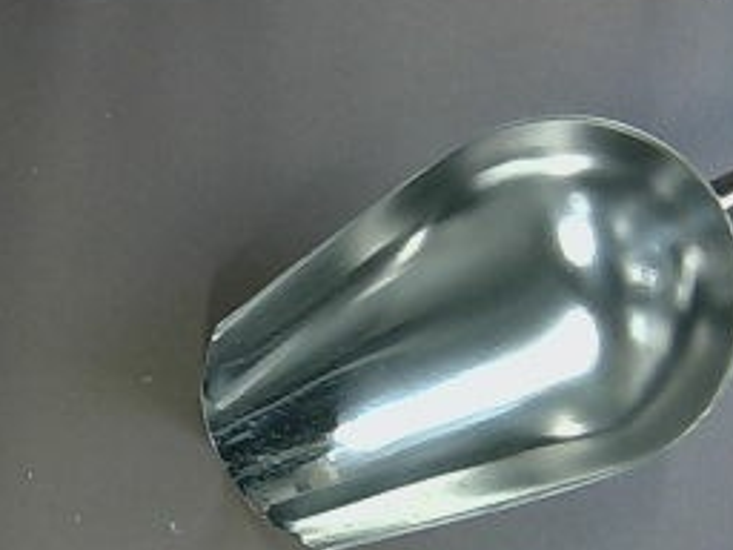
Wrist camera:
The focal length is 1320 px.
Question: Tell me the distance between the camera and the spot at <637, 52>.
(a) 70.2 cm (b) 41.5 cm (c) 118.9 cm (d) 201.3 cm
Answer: (b) 41.5 cm

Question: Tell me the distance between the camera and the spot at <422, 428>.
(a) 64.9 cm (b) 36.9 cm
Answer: (b) 36.9 cm

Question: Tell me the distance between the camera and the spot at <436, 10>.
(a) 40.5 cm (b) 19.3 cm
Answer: (a) 40.5 cm

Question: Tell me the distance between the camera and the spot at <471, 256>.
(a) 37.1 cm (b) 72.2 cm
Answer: (a) 37.1 cm

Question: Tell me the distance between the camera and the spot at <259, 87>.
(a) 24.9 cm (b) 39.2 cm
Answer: (b) 39.2 cm

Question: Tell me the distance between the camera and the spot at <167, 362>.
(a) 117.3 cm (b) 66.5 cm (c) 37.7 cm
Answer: (c) 37.7 cm

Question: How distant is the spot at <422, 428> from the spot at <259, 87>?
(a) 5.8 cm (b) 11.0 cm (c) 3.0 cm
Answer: (b) 11.0 cm

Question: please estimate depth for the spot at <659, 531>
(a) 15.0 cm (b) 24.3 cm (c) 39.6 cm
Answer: (c) 39.6 cm

